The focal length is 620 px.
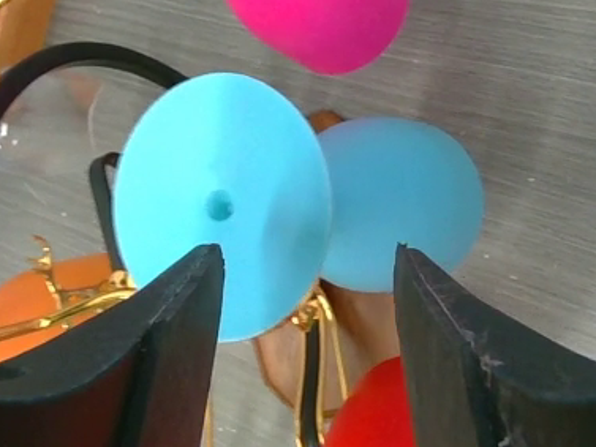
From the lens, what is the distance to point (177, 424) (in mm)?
105

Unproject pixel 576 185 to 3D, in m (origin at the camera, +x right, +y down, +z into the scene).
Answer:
(0.173, -0.024, 0.380)

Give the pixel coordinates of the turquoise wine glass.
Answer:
(223,206)

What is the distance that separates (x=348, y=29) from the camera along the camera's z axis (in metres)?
0.292

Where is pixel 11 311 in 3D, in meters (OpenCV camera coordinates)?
(-0.147, 0.045, 0.325)

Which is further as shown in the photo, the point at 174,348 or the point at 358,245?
the point at 358,245

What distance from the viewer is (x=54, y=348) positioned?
3.42 inches

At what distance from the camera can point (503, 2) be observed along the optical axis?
39.1 centimetres

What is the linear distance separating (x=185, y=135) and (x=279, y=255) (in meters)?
0.046

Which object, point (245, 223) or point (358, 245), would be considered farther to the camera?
point (358, 245)

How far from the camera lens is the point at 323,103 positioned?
1.485ft

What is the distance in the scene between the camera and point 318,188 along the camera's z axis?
0.531ft

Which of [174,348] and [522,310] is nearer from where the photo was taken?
[174,348]

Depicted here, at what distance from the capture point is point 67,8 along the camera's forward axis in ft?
1.843

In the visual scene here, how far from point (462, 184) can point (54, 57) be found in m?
0.195

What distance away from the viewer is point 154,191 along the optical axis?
18.8 cm

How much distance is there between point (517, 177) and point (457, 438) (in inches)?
13.28

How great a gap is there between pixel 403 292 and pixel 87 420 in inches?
3.17
